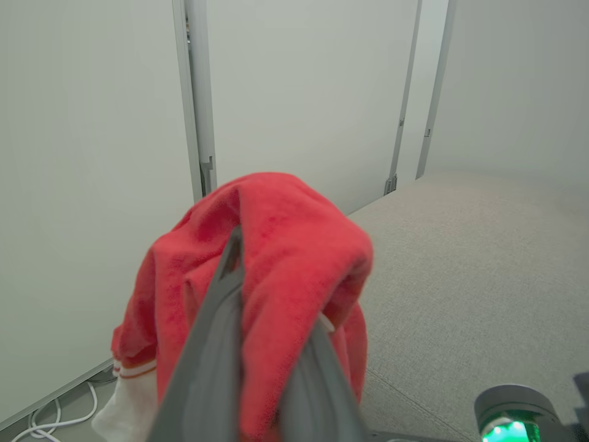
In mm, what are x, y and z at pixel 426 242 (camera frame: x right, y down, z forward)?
(260, 43, 621)

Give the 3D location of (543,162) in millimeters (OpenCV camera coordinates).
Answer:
(865, -205, 1096)

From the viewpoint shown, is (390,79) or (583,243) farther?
(390,79)

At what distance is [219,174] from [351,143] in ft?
1.968

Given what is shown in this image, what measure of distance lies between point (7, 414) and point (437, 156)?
5.340ft

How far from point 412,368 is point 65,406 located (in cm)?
75.8

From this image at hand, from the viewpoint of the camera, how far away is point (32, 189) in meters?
0.458

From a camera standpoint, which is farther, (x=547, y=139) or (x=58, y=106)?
(x=547, y=139)

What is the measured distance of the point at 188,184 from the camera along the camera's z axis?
27.34 inches

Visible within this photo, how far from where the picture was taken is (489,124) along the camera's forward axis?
1187mm

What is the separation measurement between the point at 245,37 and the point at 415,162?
1056 mm

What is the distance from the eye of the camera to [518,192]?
89.6cm

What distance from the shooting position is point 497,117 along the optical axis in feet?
3.809

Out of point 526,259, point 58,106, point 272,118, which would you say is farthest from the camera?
point 272,118

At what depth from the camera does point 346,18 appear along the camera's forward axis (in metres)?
0.905

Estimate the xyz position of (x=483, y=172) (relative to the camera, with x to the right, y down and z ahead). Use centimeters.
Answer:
(75.3, -19.4, 126.0)

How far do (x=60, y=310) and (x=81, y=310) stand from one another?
0.040 m

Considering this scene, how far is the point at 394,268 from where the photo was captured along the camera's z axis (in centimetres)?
54.4

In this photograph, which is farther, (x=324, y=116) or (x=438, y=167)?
(x=438, y=167)

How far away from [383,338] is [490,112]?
1.122m

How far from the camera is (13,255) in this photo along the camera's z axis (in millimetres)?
463

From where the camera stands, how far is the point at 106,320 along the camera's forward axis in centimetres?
63.6

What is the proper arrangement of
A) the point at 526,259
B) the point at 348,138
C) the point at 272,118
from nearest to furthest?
1. the point at 526,259
2. the point at 272,118
3. the point at 348,138
